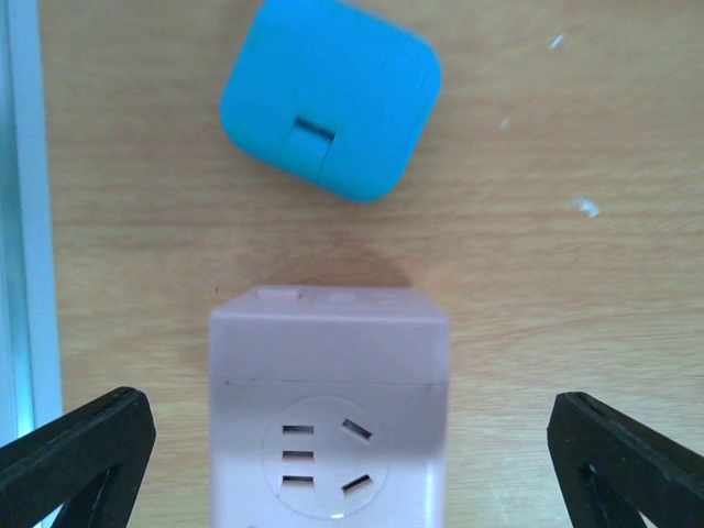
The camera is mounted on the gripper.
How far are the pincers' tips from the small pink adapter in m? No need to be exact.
roughly 0.01 m
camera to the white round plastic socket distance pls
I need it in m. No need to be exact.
It's roughly 0.10 m from the lens.
